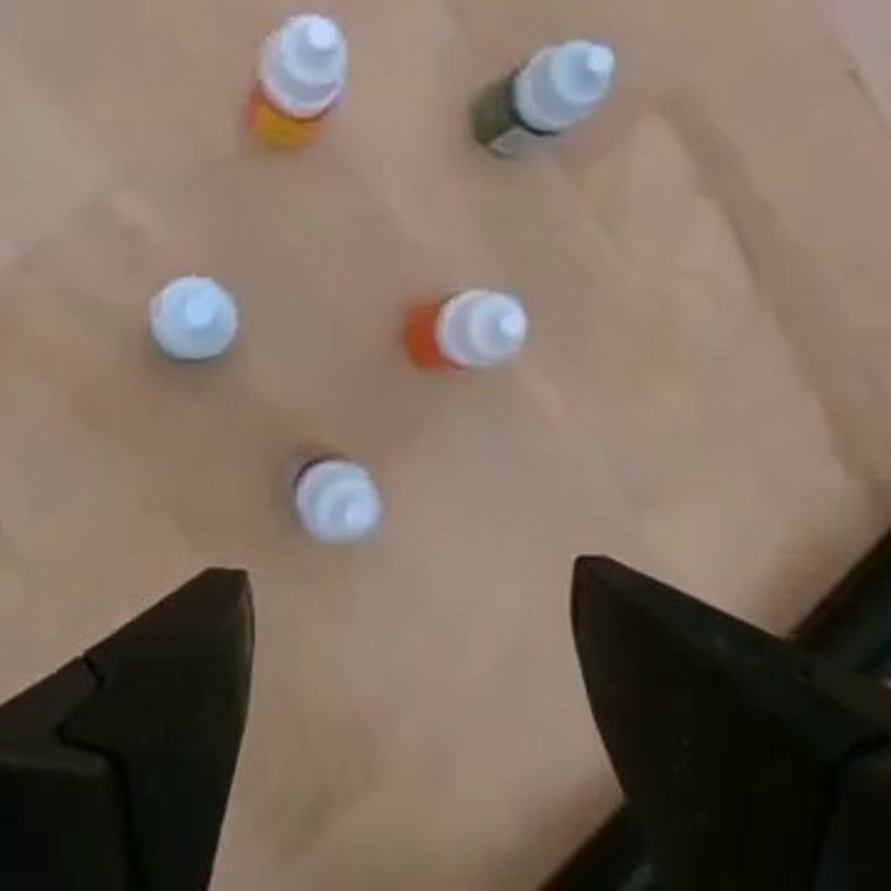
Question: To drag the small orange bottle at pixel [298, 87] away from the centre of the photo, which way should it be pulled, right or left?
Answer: Left

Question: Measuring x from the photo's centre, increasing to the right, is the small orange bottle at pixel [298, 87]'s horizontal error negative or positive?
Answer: Negative

